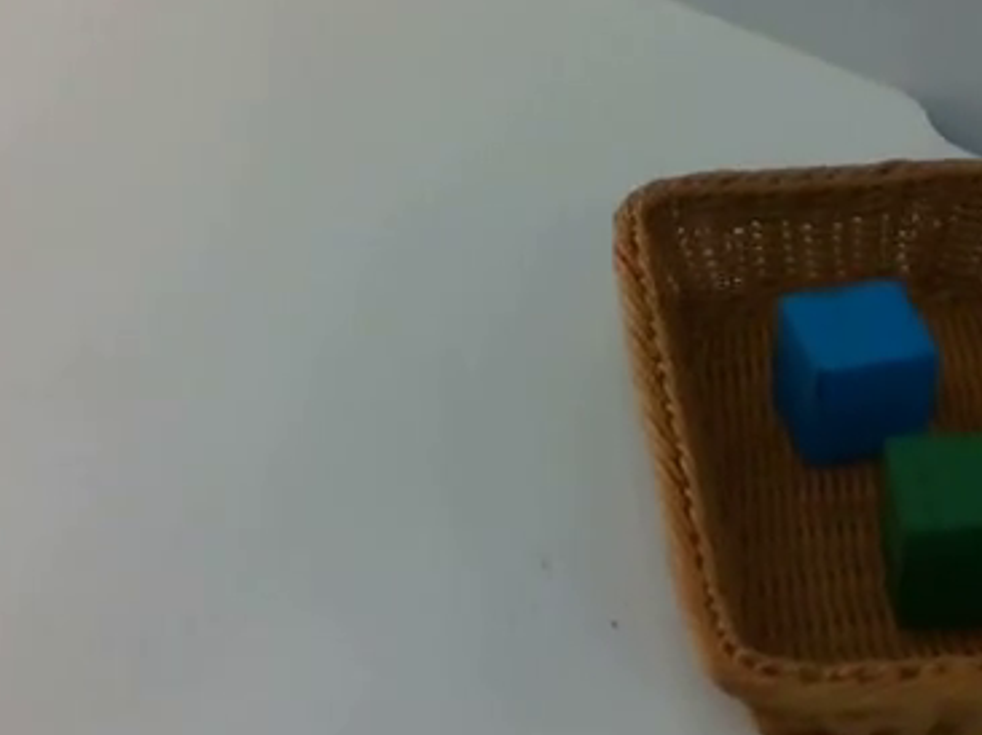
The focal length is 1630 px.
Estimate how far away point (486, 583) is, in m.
0.61
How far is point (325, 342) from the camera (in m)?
0.72
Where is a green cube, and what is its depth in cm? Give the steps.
Pixel: (961, 494)
Opposite edges: (964, 435), (964, 629)
Span in the image = 629 − 435 = 194 px
Actual span ≈ 6.8 cm
Depth = focal length × actual span ÷ span in the image = 1630 × 6.8 ÷ 194 = 57.1 cm
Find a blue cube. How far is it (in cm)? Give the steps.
Pixel: (854, 347)
Opposite edges: (842, 288), (870, 458)
Span in the image = √((870 − 842)² + (458 − 288)²) = 172 px
Actual span ≈ 6.8 cm
Depth = focal length × actual span ÷ span in the image = 1630 × 6.8 ÷ 172 = 64.4 cm
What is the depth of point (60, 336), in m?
0.72
